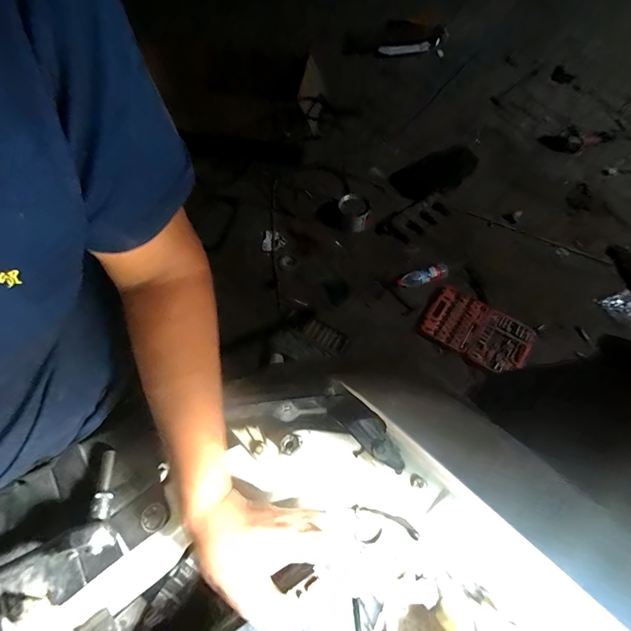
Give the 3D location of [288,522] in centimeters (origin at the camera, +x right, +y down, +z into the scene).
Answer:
(-2.6, 19.4, 34.4)

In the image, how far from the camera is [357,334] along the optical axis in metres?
1.445

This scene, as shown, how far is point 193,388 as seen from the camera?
1.214 feet

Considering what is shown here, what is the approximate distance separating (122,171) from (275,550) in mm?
335

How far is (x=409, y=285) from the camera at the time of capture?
153.6 centimetres

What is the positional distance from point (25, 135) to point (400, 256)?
1555 mm

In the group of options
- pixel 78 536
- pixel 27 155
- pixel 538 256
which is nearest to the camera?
pixel 27 155

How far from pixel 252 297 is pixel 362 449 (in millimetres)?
1283

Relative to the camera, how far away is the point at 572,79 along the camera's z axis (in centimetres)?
201.6

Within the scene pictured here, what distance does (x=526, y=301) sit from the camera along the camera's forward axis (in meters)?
1.464

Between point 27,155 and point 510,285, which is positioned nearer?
point 27,155

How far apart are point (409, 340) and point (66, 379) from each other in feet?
3.929

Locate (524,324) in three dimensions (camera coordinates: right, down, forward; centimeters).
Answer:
(78.7, 3.4, 138.2)

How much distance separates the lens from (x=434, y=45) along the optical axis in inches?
85.43

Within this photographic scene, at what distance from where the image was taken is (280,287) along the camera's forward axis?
160.6cm

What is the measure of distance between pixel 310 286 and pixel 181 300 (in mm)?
1234

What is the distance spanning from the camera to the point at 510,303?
4.909ft

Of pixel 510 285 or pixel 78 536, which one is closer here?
pixel 78 536

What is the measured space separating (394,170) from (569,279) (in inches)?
37.18

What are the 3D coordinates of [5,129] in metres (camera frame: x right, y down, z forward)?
(-0.152, -0.091, 0.180)

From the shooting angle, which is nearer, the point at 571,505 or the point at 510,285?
the point at 571,505

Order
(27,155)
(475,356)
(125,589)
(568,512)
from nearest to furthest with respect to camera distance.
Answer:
(27,155) < (568,512) < (125,589) < (475,356)

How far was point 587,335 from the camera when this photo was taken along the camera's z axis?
4.490 ft
